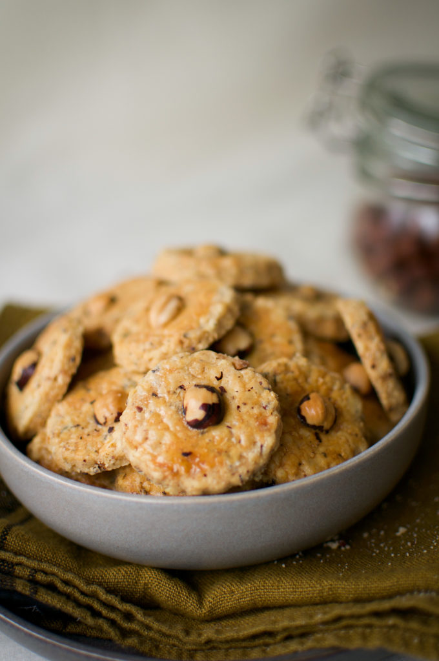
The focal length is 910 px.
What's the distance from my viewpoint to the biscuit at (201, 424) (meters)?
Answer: About 0.286 m
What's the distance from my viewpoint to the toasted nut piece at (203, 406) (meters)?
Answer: About 0.286 m
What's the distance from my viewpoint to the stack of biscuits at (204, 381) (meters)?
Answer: About 0.299 m
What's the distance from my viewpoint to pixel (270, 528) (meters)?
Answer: About 0.290 m
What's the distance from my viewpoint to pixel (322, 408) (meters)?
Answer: About 0.304 m
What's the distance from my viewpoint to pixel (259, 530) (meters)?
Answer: About 0.288 m
